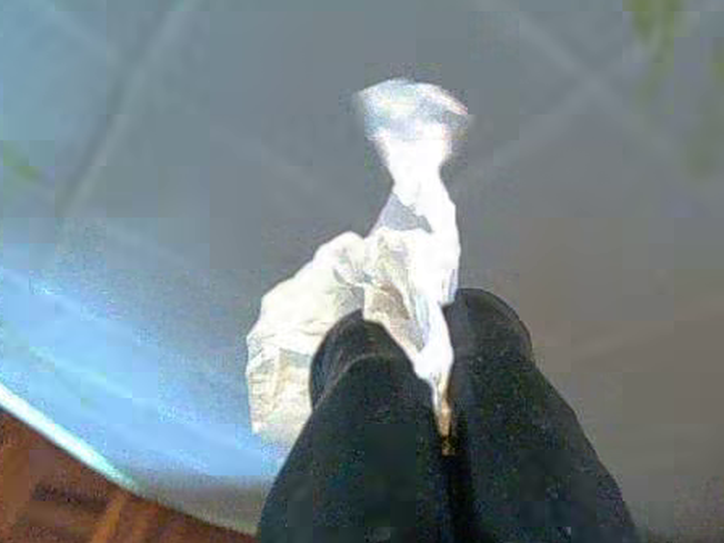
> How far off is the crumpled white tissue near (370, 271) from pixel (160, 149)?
Best guess: 230 mm.
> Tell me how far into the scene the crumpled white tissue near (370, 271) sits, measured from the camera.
94 mm from the camera.
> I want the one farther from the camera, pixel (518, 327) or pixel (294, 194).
It would be pixel (294, 194).
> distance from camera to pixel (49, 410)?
Its depth is about 658 mm.
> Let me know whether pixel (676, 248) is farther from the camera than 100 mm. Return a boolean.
True
